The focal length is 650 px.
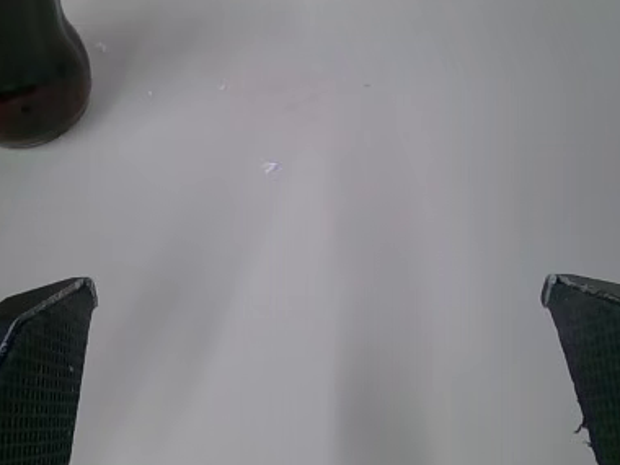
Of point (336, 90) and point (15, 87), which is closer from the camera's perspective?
point (15, 87)

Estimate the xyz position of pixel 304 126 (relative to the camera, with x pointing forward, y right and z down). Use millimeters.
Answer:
(265, -3, -43)

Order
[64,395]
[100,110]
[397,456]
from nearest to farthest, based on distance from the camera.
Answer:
[64,395], [397,456], [100,110]

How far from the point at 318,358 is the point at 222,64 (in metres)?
0.140

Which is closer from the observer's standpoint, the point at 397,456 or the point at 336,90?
the point at 397,456

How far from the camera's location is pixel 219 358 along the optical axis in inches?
8.11

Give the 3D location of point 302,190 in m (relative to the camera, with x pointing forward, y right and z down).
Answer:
(0.247, -0.003, -0.016)

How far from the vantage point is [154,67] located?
0.906 ft

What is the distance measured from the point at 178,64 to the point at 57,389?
0.221m

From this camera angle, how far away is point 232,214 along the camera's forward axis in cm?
23.8

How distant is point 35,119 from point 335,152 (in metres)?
0.116

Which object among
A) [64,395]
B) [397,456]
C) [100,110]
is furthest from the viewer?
[100,110]

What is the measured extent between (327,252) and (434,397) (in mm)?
62

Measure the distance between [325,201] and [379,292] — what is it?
0.137 feet

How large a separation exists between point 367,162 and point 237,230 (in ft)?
0.196

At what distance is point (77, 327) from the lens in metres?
0.090

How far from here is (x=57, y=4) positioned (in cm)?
22.4

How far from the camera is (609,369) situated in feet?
0.295

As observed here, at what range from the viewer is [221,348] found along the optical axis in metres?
0.208

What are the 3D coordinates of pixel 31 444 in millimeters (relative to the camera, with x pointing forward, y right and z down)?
(69, -32, 24)

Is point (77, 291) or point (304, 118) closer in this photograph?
point (77, 291)

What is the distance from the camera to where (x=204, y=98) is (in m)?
0.269

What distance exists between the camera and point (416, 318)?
0.722ft
